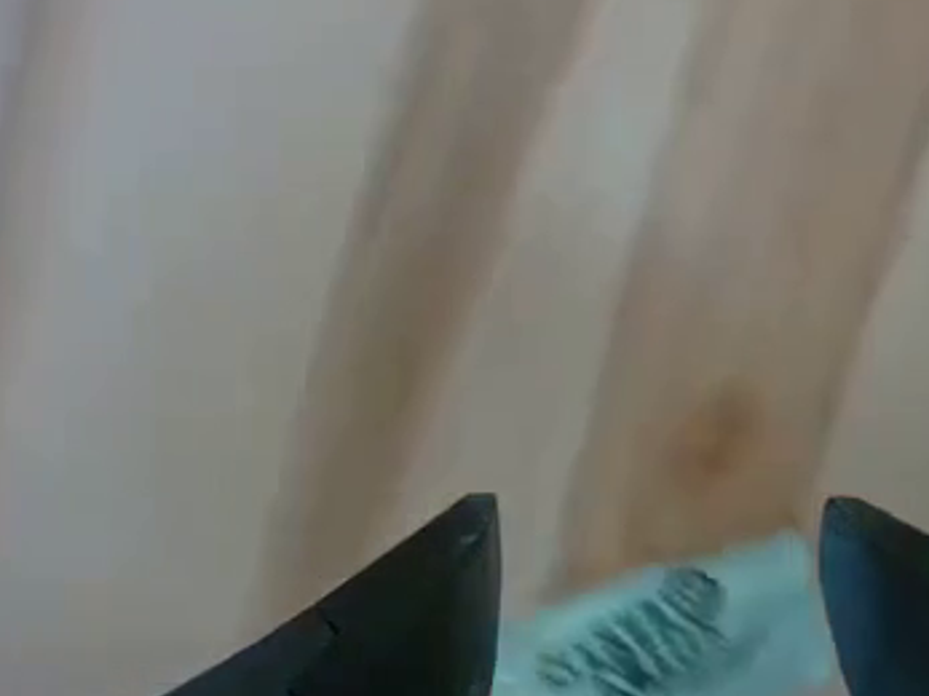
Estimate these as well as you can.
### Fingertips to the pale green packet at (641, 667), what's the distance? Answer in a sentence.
The Euclidean distance from the gripper fingertips to the pale green packet at (641, 667) is 4.5 cm.

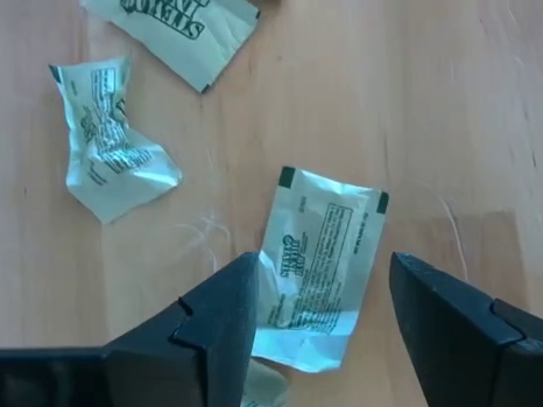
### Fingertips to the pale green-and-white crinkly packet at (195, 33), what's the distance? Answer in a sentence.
The Euclidean distance from the gripper fingertips to the pale green-and-white crinkly packet at (195, 33) is 8.9 cm.

